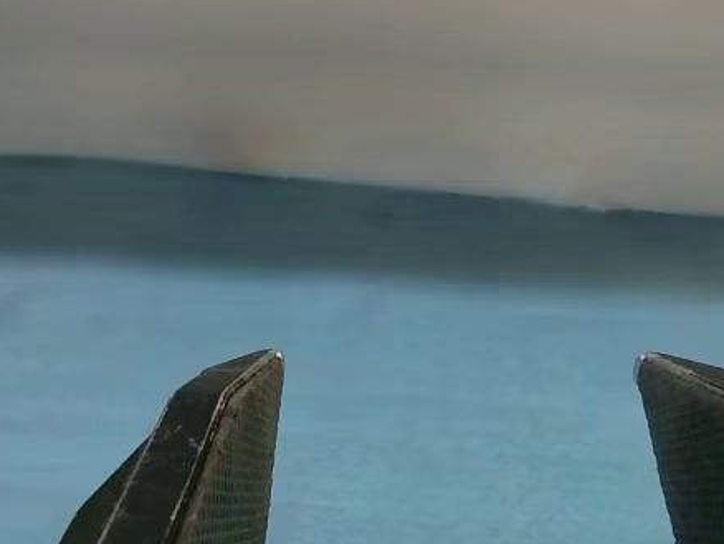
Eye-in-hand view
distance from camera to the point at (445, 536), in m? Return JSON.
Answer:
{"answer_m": 0.256}
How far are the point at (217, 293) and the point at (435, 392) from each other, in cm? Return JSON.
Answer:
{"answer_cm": 16.1}
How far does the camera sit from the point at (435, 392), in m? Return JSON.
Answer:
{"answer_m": 0.331}
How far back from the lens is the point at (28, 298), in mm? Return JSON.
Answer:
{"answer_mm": 409}
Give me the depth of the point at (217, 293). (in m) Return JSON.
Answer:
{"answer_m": 0.415}
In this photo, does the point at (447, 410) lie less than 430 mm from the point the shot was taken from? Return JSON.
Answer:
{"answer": true}
